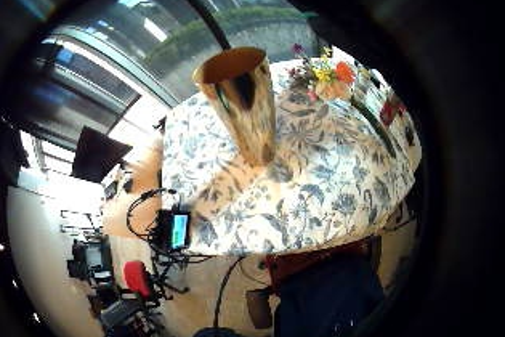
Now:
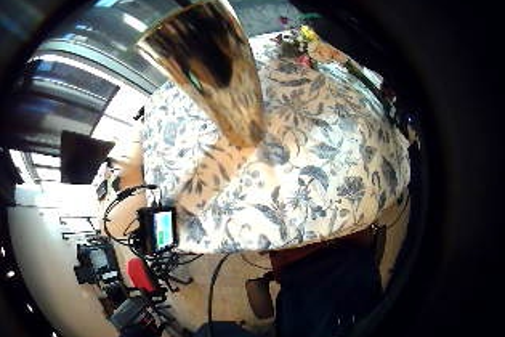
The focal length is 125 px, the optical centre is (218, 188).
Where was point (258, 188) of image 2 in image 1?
[266, 200]
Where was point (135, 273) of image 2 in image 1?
[131, 275]
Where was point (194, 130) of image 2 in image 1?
[214, 147]
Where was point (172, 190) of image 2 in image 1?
[189, 196]
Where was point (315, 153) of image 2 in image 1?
[313, 173]
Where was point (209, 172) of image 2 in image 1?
[224, 184]
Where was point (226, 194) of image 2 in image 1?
[238, 204]
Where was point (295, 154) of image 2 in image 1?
[297, 174]
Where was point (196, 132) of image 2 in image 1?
[215, 148]
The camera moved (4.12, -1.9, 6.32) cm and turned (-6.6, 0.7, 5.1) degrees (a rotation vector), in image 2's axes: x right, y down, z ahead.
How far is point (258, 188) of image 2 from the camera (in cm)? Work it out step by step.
In image 1: (266, 200)
Lens distortion: small
Without the rotation = (266, 200) rotated by (6.6, -0.7, -5.1) degrees = (264, 181)
Disparity in y = 181 - 188 = -7 px, too small to triangulate
Estimated depth ≈ 31.7 cm
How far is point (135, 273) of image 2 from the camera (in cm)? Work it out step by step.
In image 1: (131, 275)
Lens distortion: too large to triangulate
Estimated depth ≈ 115.3 cm
